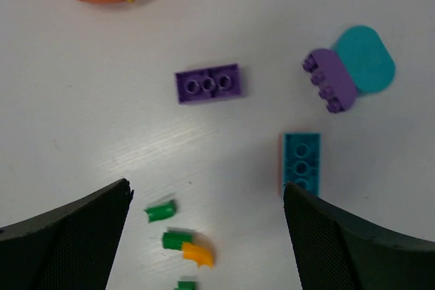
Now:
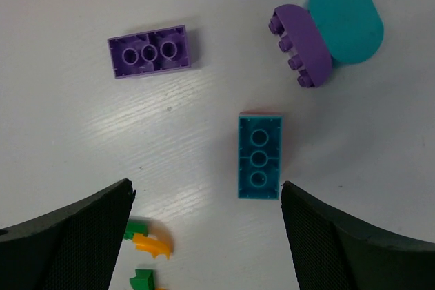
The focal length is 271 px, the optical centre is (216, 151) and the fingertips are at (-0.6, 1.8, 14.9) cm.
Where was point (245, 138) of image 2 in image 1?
[290, 151]
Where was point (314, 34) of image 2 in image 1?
[342, 70]
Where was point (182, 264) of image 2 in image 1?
[223, 276]
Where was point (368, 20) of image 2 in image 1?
[383, 60]
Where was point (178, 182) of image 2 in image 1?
[223, 196]
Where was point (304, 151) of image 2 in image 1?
[336, 166]
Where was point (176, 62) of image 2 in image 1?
[229, 91]
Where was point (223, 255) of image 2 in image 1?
[263, 265]
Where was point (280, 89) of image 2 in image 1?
[312, 115]
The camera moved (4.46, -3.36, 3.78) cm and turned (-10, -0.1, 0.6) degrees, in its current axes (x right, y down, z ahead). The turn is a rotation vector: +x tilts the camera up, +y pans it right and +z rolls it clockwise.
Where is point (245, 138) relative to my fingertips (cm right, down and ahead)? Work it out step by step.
Same point in image 1: (290, 151)
Lens distortion: small
With the camera's turn undone = (290, 151) rotated by (10, 0.1, -0.6) degrees = (291, 102)
Shift in x = 291 - 245 = 46 px
Pixels from centre = 291 - 216 = 75 px
Depth = (focal length * move right - pixels from centre * move ahead) / shift = (271 * 4.46 - 75 * 3.78) / 46 = (1208.66 - 283.5) / 46 = 925.16 / 46 = 20.1 cm
Right of the camera = (x - centre x) * depth / focal length = (245 - 216) * 20.1 / 271 = 2.2 cm
Down from the camera = (y - centre y) * depth / focal length = (138 - 151) * 20.1 / 271 = -1.0 cm
From the fingertips = (right, down, depth) - fingertips = (2.2, -1.0, 20.1) - (-0.6, 1.8, 14.9) = (2.8, -2.8, 5.2) cm
Is that point where the fingertips would close? no
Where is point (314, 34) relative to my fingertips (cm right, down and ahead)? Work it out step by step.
Same point in image 1: (342, 70)
Lens distortion: small
With the camera's turn undone = (342, 70) rotated by (10, 0.1, -0.6) degrees = (351, 13)
Shift in x = 351 - 314 = 37 px
Pixels from centre = 351 - 216 = 135 px
Depth = (focal length * move right - pixels from centre * move ahead) / shift = (271 * 4.46 - 135 * 3.78) / 37 = (1208.66 - 510.3) / 37 = 698.36 / 37 = 18.9 cm
Right of the camera ≈ 6.9 cm
Down from the camera ≈ -8.3 cm
From the fingertips = (right, down, depth) - fingertips = (6.9, -8.3, 18.9) - (-0.6, 1.8, 14.9) = (7.5, -10.1, 4.0) cm
Is that point where the fingertips would close? no
